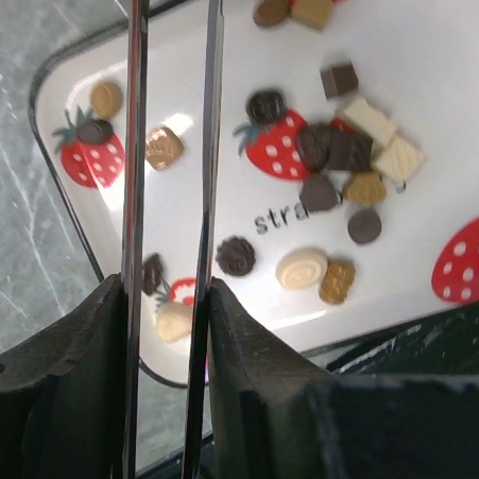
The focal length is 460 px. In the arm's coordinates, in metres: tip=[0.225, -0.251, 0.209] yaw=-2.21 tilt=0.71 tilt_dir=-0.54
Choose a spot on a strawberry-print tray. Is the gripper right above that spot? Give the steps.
Strawberry-print tray: pixel (472, 62)
Where the gripper would land: (203, 208)
Gap right in the image ≈ 0.172 m
Gap up in the image ≈ 0.100 m
Image right, in the arm's axes = (cos(yaw), sin(yaw)) = (cos(-2.21), sin(-2.21)) = (-0.597, -0.803)
Image up, in the arm's axes = (-sin(yaw), cos(yaw)) = (0.803, -0.597)
Move = gap right × image right + gap up × image up = 0.172 × (-0.597, -0.803) + 0.100 × (0.803, -0.597) = (-0.022, -0.198) m
New position = tip + move = (0.225, -0.251) + (-0.022, -0.198) = (0.203, -0.449) m
Distance to move = √((-0.022)² + (-0.198)²) = 0.199 m
Lined up (within 0.02 m)? 0.199 ≥ 0.02, so no
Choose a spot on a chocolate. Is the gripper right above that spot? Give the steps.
Chocolate: pixel (234, 251)
Where the gripper would land: (203, 208)
Gap right in the image ≈ 0.023 m
Gap up in the image ≈ -0.030 m
Image right, in the arm's axes = (cos(yaw), sin(yaw)) = (cos(-2.21), sin(-2.21)) = (-0.597, -0.803)
Image up, in the arm's axes = (-sin(yaw), cos(yaw)) = (0.803, -0.597)
Move = gap right × image right + gap up × image up = 0.023 × (-0.597, -0.803) + (-0.030) × (0.803, -0.597) = (-0.038, -0.001) m
New position = tip + move = (0.225, -0.251) + (-0.038, -0.001) = (0.187, -0.252) m
Distance to move = √((-0.038)² + (-0.001)²) = 0.038 m
Lined up (within 0.02 m)? 0.038 ≥ 0.02, so no
